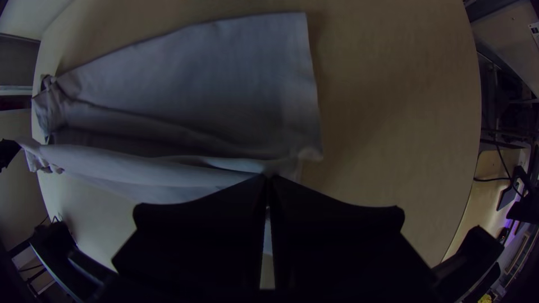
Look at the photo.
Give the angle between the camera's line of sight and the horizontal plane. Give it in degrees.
78
